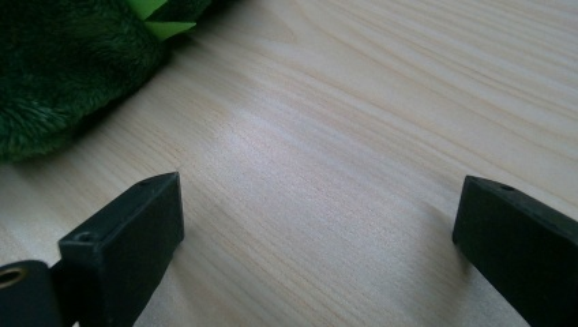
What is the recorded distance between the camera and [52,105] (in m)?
0.102

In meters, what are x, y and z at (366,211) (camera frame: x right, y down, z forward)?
(0.027, 0.017, 0.101)

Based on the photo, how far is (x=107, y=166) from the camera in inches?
4.34

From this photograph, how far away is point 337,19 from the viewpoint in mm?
149

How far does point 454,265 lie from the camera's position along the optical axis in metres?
0.093

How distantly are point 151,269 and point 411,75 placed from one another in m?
0.124

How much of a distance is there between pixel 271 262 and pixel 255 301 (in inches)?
0.49

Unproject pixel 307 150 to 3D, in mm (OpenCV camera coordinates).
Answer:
(7, -5, 113)

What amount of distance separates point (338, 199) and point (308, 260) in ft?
0.077

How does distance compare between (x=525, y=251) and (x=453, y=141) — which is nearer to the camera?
(x=525, y=251)

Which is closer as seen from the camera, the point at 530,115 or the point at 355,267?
the point at 355,267

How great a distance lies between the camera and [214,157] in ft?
0.367

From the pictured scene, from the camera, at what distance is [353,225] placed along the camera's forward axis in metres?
0.099

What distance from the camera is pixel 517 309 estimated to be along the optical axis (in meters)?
0.064

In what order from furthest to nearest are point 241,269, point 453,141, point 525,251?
point 453,141 > point 241,269 > point 525,251

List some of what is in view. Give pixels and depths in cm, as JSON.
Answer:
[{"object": "light green felt spike", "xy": [166, 26], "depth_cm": 11.9}, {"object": "toy", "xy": [62, 67], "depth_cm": 10.3}]

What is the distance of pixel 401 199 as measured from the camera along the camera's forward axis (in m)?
0.103
